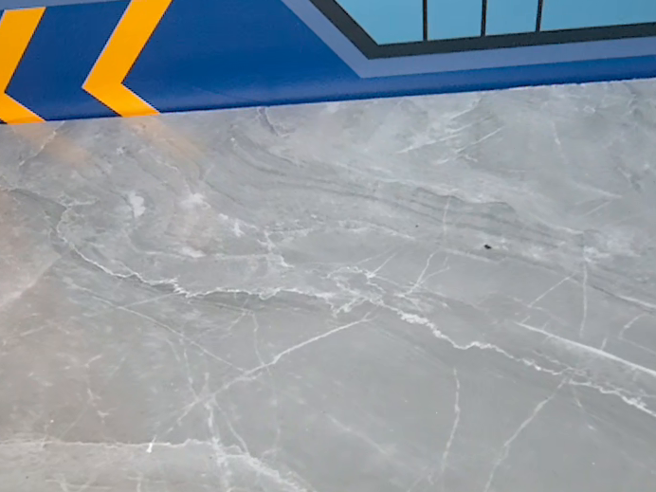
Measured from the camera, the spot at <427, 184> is 33.6 cm away.
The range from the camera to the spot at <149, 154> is 39.3 cm.
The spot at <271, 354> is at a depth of 25.5 cm.
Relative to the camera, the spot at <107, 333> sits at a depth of 27.7 cm.
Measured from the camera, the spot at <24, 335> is 28.3 cm away.
